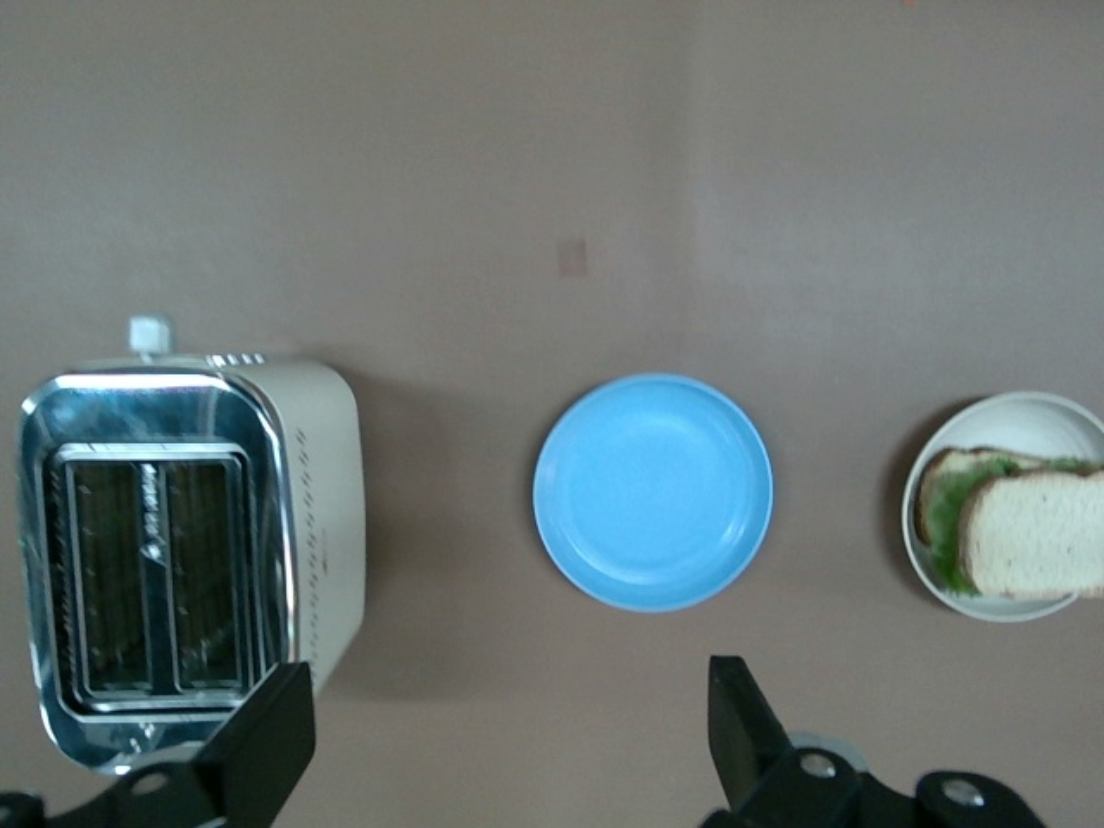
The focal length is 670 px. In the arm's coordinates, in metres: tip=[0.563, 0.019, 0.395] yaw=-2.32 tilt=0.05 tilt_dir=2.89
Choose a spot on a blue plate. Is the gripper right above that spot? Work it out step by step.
Blue plate: at (652, 483)
Going straight down, the gripper lands at: (535, 434)
Offset right in the image ≈ 0.098 m
Offset up in the image ≈ -0.044 m
Image right, in the arm's axes = (cos(yaw), sin(yaw)) = (cos(-2.32), sin(-2.32)) = (-0.681, -0.732)
Image up, in the arm's axes = (-sin(yaw), cos(yaw)) = (0.732, -0.681)
Move = offset right · image right + offset up · image up = 0.098 · (-0.681, -0.732) + (-0.044) · (0.732, -0.681) = (-0.099, -0.042) m
New position = tip + move = (0.563, 0.019) + (-0.099, -0.042) = (0.464, -0.023) m
Length of the move = √((-0.099)² + (-0.042)²) = 0.108 m
Lined up (within 0.02 m)? 0.108 ≥ 0.02, so no
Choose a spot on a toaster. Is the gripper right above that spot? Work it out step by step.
Toaster: at (194, 483)
Going straight down, the gripper lands at: (535, 434)
Offset right in the image ≈ -0.197 m
Offset up in the image ≈ 0.001 m
Image right, in the arm's axes = (cos(yaw), sin(yaw)) = (cos(-2.32), sin(-2.32)) = (-0.681, -0.732)
Image up, in the arm's axes = (-sin(yaw), cos(yaw)) = (0.732, -0.681)
Move = offset right · image right + offset up · image up = -0.197 · (-0.681, -0.732) + 0.001 · (0.732, -0.681) = (0.135, 0.144) m
New position = tip + move = (0.563, 0.019) + (0.135, 0.144) = (0.698, 0.163) m
Length of the move = √(0.135² + 0.144²) = 0.197 m
Lined up (within 0.02 m)? 0.197 ≥ 0.02, so no
